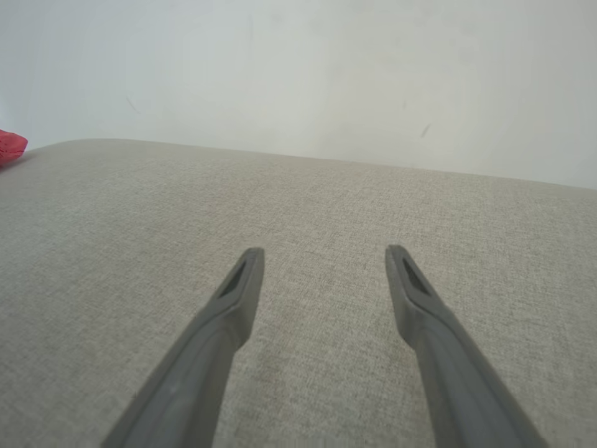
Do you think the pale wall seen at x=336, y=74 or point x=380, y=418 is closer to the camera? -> Depth-wise, of the pale wall seen at x=336, y=74 and point x=380, y=418, the nearer is point x=380, y=418.
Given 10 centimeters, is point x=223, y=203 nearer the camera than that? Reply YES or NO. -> NO.
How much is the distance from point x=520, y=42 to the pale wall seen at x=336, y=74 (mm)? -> From point x=520, y=42 to the pale wall seen at x=336, y=74 it is 227 millimeters.
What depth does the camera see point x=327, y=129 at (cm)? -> Seen from the camera, point x=327, y=129 lies at a depth of 48.3 centimeters.
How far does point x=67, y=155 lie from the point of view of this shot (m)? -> The depth of point x=67, y=155 is 0.401 meters.
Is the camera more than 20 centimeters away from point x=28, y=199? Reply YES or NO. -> YES.
